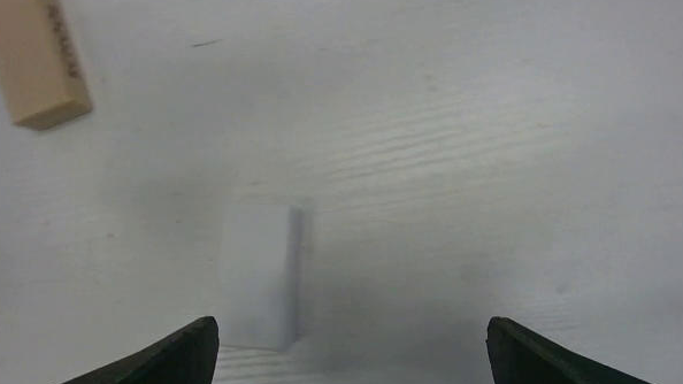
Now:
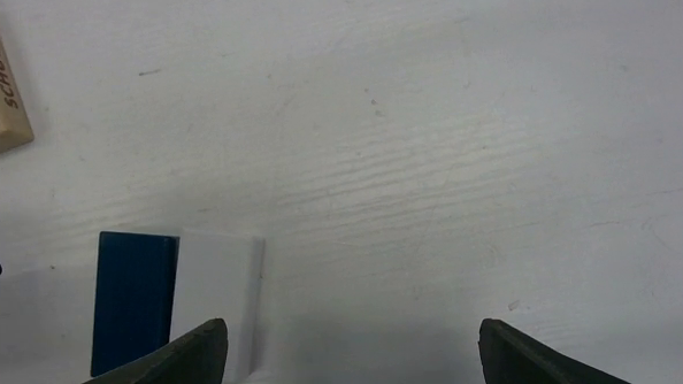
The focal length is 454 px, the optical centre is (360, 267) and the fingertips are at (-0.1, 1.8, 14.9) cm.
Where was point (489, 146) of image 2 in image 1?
[546, 125]
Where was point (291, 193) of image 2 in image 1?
[343, 169]
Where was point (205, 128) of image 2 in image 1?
[257, 100]
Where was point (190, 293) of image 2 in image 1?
[239, 264]
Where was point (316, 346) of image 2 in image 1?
[358, 320]
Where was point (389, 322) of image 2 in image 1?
[432, 300]
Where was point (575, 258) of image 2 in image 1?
[629, 241]
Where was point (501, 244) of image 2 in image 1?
[553, 226]
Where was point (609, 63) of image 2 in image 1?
out of view
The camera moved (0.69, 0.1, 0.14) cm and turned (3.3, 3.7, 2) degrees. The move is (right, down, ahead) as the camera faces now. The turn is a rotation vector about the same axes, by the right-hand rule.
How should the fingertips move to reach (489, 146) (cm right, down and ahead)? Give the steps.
In image 1: (546, 125)
Lens distortion: small
With the camera's turn undone = (546, 125) rotated by (-3.3, -3.7, -2) degrees = (506, 151)
Shift in x = 506 − 489 = 17 px
Pixels from centre = 506 − 360 = 146 px
Depth = (focal length × move right − pixels from centre × move ahead) ÷ shift = (454 × 0.69 − 146 × 0.14) ÷ 17 = (313.26 − 20.44) ÷ 17 = 292.82 ÷ 17 = 17.2 cm
Right of the camera = (x − centre x) × depth ÷ focal length = (489 − 360) × 17.2 ÷ 454 = 4.9 cm
Down from the camera = (y − centre y) × depth ÷ focal length = (146 − 267) × 17.2 ÷ 454 = -4.6 cm
From the fingertips = (right, down, depth) − fingertips = (4.9, -4.6, 17.2) − (-0.1, 1.8, 14.9) = (5.0, -6.4, 2.3) cm
Between the fingers? no
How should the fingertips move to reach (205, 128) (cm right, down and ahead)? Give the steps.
In image 1: (257, 100)
Lens distortion: small
With the camera's turn undone = (257, 100) rotated by (-3.3, -3.7, -2) degrees = (223, 131)
Shift in x = 223 − 205 = 18 px
Pixels from centre = 223 − 360 = -137 px
Depth = (focal length × move right − pixels from centre × move ahead) ÷ shift = (454 × 0.69 − (-137) × 0.14) ÷ 18 = (313.26 − (-19.18)) ÷ 18 = 332.44 ÷ 18 = 18.5 cm
Right of the camera = (x − centre x) × depth ÷ focal length = (205 − 360) × 18.5 ÷ 454 = -6.3 cm
Down from the camera = (y − centre y) × depth ÷ focal length = (128 − 267) × 18.5 ÷ 454 = -5.7 cm
From the fingertips = (right, down, depth) − fingertips = (-6.3, -5.7, 18.5) − (-0.1, 1.8, 14.9) = (-6.2, -7.5, 3.6) cm
Between the fingers? no
